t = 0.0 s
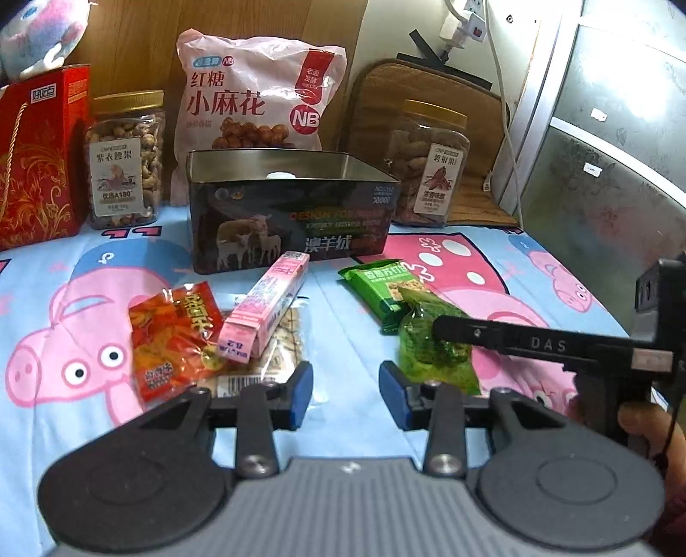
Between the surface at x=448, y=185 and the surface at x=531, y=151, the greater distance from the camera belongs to the surface at x=531, y=151.
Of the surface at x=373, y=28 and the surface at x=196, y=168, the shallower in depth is the surface at x=196, y=168.
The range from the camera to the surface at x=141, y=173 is 27 centimetres.
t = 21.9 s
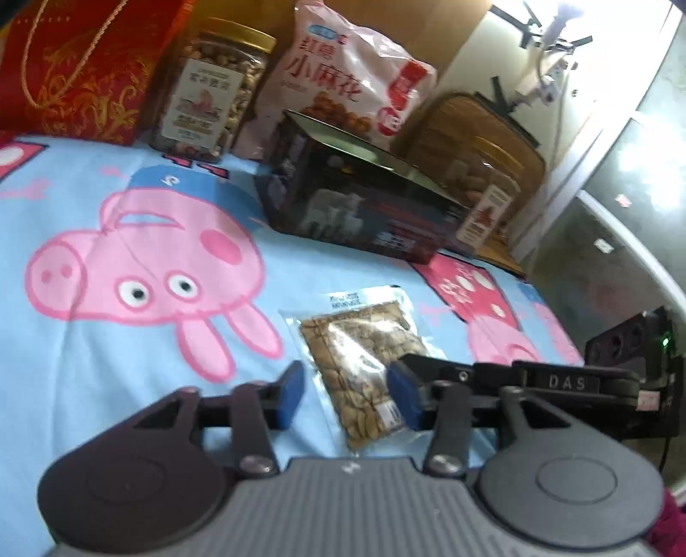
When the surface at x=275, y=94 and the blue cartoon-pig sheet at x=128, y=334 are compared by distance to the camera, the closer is the blue cartoon-pig sheet at x=128, y=334.
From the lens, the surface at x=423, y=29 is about 34 centimetres away.
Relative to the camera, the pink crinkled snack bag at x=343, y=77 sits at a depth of 32 centimetres.
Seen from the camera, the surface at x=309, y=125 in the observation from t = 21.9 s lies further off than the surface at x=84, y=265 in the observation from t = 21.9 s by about 18 centimetres.
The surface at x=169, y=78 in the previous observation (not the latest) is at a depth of 30 centimetres.
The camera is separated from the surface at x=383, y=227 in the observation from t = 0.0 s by 33 centimetres.
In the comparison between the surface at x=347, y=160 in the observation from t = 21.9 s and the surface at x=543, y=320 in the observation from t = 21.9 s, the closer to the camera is the surface at x=347, y=160 in the observation from t = 21.9 s.
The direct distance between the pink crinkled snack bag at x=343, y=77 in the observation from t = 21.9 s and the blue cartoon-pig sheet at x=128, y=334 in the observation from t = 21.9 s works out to 36 centimetres.
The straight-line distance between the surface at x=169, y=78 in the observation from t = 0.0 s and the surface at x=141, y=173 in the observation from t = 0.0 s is 16 centimetres.
